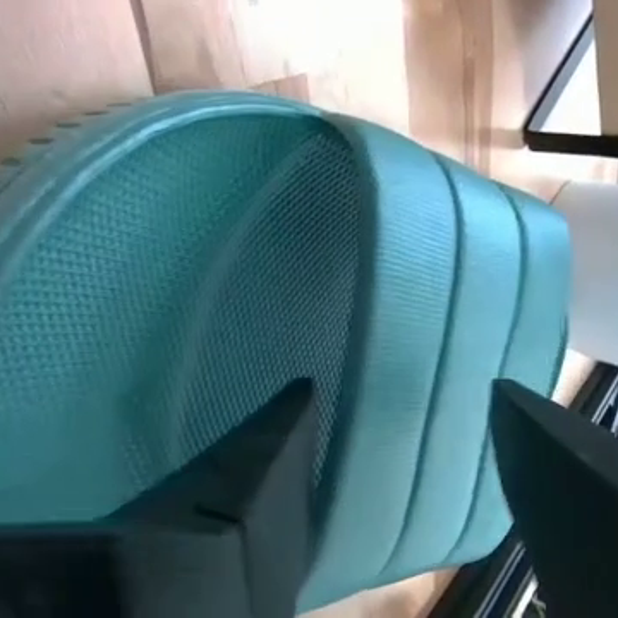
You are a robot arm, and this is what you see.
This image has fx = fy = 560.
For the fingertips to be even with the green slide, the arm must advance 7 mm.
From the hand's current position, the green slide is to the left.
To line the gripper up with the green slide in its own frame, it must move 29 mm up.
